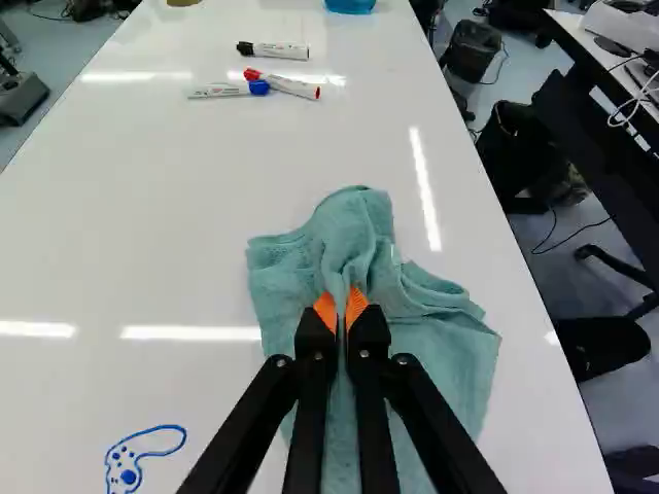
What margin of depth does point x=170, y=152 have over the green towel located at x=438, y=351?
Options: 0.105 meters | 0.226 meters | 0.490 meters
0.105 meters
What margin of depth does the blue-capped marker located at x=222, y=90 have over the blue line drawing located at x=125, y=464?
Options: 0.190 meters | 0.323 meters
0.190 meters
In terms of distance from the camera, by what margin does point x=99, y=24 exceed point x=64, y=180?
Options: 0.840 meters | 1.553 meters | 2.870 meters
1.553 meters
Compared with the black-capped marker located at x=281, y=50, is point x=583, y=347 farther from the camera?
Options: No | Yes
Yes
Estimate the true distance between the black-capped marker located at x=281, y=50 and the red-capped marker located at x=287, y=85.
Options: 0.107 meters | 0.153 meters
0.107 meters
